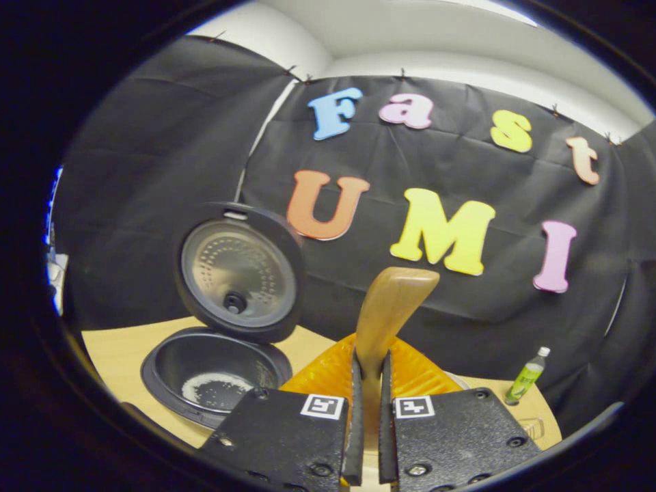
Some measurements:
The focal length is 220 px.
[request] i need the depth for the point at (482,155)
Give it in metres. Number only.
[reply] 0.67
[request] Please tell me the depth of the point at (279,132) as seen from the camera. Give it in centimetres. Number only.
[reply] 96
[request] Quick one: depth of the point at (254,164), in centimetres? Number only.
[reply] 96
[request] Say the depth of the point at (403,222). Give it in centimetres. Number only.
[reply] 78
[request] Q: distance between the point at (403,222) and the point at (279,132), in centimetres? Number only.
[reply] 80
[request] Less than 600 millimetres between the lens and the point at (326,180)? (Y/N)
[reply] N
